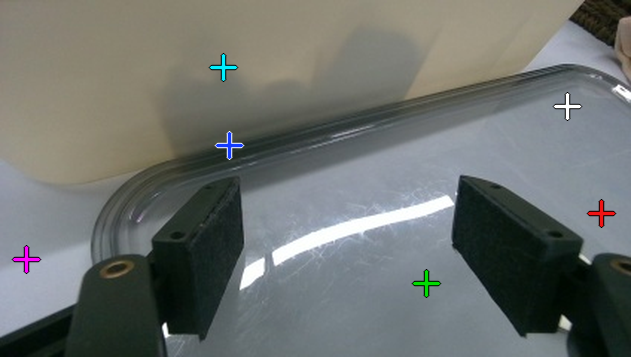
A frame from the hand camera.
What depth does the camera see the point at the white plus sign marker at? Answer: 0.194 metres
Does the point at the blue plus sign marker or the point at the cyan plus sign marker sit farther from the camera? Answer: the point at the blue plus sign marker
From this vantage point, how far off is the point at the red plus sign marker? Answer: 0.149 metres
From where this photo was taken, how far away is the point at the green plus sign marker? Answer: 0.120 metres
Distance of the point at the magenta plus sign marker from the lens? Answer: 0.106 metres
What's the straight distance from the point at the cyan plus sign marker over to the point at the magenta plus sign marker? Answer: 0.091 metres
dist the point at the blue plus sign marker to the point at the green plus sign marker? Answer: 0.096 metres
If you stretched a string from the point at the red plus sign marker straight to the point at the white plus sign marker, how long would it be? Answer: 0.077 metres
